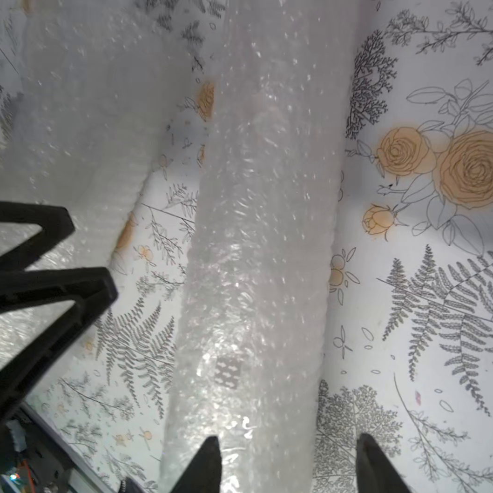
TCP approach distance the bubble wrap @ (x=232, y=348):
5.1 cm
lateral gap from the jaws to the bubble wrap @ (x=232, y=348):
2.5 cm to the left
